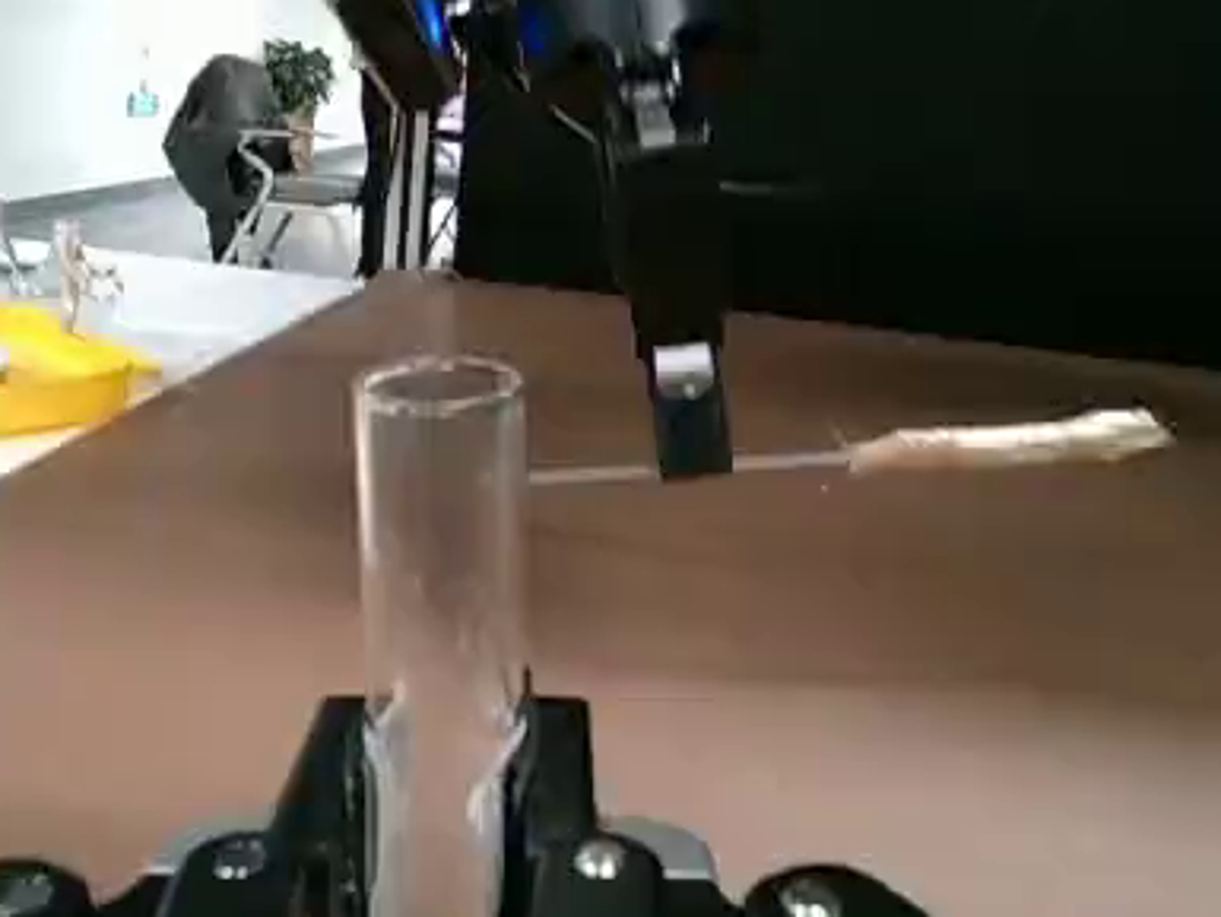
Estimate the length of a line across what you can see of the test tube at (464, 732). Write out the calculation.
Real size ≈ 1.8 cm
Opposite edges: (366, 732), (521, 732)
Apparent size = 521 − 366 = 155 px
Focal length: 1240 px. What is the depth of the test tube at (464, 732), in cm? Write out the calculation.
Depth = focal length × real size / apparent size = 1240 × 1.8 / 155 = 14.4 cm
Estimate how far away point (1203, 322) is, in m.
1.16
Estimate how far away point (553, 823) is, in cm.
11.9
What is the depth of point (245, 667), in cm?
45.6
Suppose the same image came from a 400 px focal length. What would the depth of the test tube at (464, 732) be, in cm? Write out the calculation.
Depth = focal length × real size / apparent size = 400 × 1.8 / 155 = 4.6 cm
